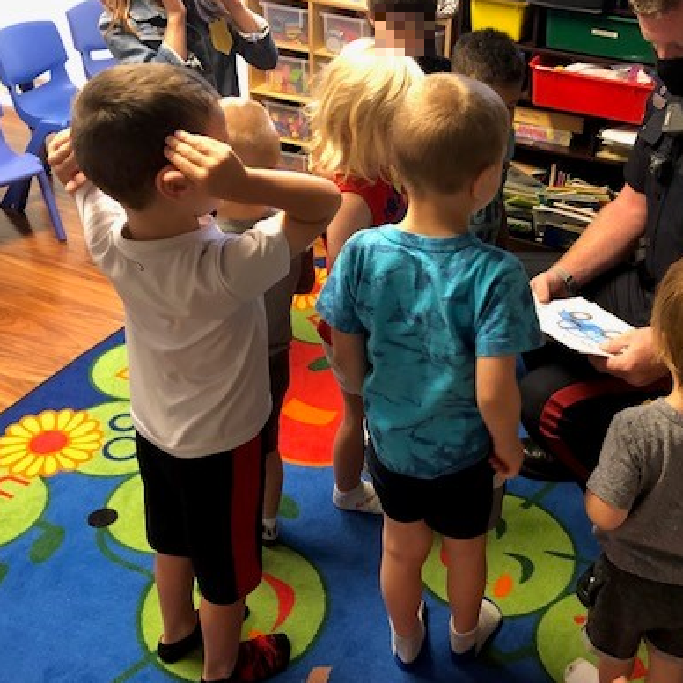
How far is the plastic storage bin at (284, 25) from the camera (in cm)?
359.2
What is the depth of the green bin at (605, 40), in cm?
306.4
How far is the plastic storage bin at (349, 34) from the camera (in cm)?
351.2
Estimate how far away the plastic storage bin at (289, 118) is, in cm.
380.1
